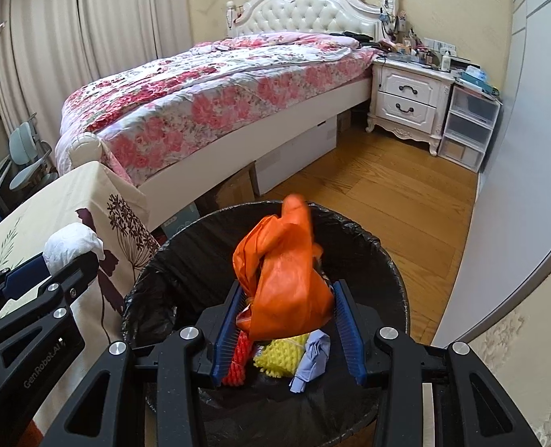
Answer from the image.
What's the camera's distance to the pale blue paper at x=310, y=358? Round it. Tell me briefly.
The depth is 23 centimetres.
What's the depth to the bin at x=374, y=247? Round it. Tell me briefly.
Maybe 24 centimetres.
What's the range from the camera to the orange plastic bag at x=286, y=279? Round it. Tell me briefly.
10 centimetres from the camera.
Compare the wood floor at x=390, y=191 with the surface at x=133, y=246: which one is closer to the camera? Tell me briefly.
That's the surface at x=133, y=246.
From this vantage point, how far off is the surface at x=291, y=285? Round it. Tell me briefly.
Depth: 10 centimetres.
